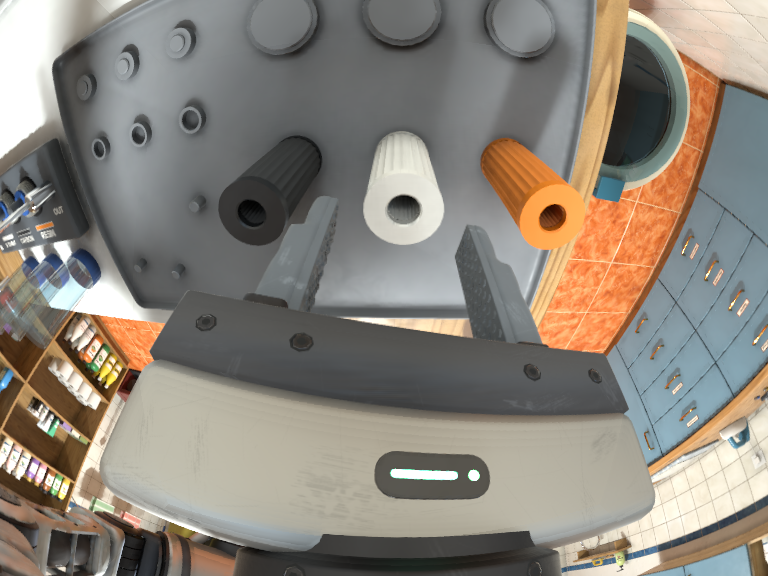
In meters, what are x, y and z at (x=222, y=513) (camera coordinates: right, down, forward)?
(-0.023, 0.032, 0.033)

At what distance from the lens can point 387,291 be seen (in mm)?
330

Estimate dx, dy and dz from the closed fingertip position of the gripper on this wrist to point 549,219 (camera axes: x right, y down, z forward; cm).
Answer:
(9.3, -1.3, 2.4)

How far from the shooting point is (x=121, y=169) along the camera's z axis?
23.7 centimetres

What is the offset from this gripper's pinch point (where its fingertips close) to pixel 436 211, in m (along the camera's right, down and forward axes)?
(0.020, -0.011, 0.012)

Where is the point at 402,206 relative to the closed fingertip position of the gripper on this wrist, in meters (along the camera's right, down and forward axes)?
(0.003, -0.020, 0.036)

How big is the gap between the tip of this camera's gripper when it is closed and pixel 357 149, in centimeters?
12.2

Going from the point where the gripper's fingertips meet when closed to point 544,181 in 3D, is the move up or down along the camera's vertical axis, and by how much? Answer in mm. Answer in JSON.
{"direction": "up", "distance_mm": 30}

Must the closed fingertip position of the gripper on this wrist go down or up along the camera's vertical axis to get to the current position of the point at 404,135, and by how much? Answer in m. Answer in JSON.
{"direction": "up", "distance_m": 0.084}

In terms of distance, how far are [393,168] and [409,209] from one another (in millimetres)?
30

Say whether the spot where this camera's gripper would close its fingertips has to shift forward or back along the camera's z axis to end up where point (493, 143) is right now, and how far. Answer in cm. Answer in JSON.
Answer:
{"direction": "forward", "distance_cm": 7.2}

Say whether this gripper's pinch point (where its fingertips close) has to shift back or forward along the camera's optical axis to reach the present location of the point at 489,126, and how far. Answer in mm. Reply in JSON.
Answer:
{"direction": "forward", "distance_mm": 68}

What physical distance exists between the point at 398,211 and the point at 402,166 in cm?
2.9

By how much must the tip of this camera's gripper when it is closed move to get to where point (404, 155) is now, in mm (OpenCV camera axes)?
(4, -48, 24)

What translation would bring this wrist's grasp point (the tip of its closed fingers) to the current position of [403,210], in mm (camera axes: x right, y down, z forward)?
(4, -17, 32)

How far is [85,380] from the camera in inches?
59.29

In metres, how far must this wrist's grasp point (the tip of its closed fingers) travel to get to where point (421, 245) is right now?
0.15

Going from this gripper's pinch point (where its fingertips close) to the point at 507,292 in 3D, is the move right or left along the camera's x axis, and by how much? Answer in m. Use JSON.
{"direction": "right", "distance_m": 0.037}

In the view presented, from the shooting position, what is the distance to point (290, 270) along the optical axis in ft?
0.31

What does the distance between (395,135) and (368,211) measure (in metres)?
0.09
